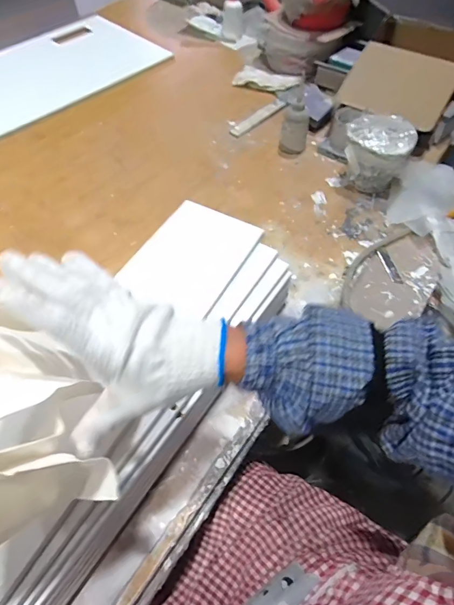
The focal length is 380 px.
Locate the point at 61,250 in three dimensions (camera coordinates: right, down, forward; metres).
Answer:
(-0.320, -0.101, 0.743)

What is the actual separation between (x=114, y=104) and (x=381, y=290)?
0.854 m

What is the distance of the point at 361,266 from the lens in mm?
711

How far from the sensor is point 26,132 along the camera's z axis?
0.950 meters

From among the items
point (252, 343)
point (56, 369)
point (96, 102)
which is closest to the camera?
point (252, 343)

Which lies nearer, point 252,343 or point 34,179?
point 252,343

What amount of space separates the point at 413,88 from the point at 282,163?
15.85 inches

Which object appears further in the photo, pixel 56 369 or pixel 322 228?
pixel 322 228

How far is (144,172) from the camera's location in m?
0.878

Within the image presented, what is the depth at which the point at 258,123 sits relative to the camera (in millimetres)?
993

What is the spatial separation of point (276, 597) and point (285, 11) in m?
1.374

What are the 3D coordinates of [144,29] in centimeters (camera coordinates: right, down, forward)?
(-28.6, -94.3, 132.7)

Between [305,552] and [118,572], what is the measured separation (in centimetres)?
21.7

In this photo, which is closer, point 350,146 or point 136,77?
point 350,146

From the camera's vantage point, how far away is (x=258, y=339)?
309 millimetres

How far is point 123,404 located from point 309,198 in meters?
0.660

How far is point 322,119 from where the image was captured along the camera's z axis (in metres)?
0.980

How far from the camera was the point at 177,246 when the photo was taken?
1.875 feet

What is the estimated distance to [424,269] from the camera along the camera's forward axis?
2.270 ft

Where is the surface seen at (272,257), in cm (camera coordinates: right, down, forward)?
(7.0, -7.0, 59.4)

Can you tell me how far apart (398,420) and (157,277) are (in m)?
0.355

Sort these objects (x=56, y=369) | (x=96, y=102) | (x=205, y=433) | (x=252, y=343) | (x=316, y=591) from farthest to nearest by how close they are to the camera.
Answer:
(x=96, y=102) > (x=205, y=433) > (x=316, y=591) > (x=56, y=369) > (x=252, y=343)

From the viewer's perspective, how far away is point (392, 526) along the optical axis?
1.141 meters
